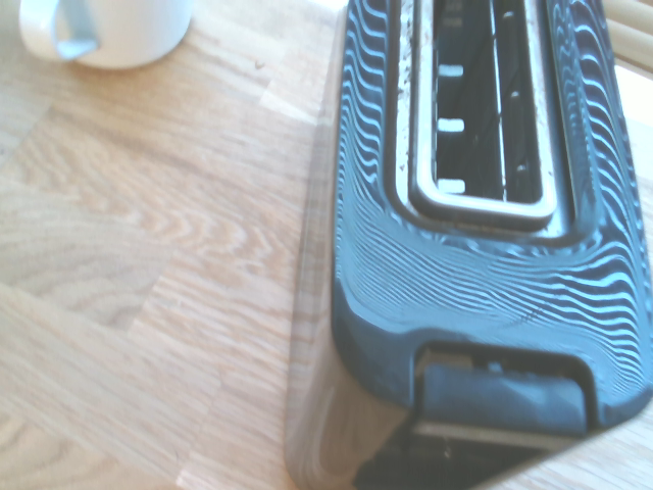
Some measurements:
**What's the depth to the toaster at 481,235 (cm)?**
roughly 14.8 cm

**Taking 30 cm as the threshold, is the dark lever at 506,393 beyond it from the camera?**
nope

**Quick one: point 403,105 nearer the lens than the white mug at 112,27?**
yep

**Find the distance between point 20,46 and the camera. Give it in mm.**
roughly 332 mm

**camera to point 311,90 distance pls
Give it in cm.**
roughly 34.2 cm

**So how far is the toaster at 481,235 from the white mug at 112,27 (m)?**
roughly 0.236 m

